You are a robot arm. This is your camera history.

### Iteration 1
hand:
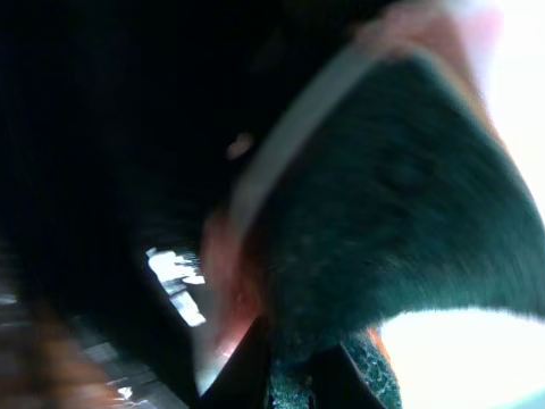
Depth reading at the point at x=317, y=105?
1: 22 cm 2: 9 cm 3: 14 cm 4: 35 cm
2
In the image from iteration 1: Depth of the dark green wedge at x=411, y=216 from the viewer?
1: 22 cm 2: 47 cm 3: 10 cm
3
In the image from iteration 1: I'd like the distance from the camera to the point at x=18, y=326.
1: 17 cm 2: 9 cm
2

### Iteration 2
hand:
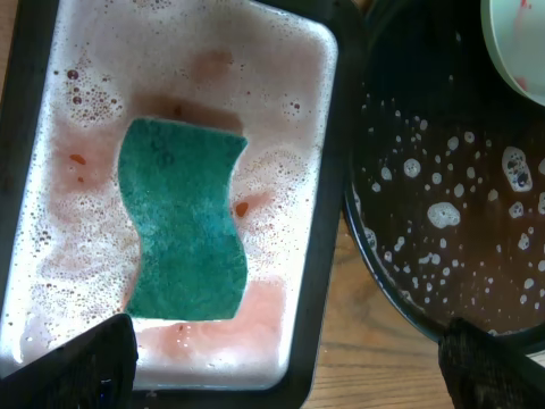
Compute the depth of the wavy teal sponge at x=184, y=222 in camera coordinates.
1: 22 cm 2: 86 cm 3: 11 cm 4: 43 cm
1
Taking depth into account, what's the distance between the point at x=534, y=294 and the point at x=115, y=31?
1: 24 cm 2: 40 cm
2
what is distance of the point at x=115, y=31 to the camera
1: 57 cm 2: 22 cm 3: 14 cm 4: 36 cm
2
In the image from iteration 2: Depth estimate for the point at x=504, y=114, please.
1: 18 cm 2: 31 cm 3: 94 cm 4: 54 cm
2
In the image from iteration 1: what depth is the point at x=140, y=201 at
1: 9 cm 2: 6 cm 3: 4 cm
1
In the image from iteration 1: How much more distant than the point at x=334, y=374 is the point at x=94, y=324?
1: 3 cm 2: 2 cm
1
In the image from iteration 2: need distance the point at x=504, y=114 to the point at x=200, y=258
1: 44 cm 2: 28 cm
2
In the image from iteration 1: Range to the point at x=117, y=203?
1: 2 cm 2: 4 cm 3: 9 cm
3
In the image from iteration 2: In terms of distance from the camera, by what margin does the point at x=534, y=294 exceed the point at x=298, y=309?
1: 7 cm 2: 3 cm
1
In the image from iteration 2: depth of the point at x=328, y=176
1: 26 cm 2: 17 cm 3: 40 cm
1
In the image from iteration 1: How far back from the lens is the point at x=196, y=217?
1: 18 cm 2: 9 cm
2
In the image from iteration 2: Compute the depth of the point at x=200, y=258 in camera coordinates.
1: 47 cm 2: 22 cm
2
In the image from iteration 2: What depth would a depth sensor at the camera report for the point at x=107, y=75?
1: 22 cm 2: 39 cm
1
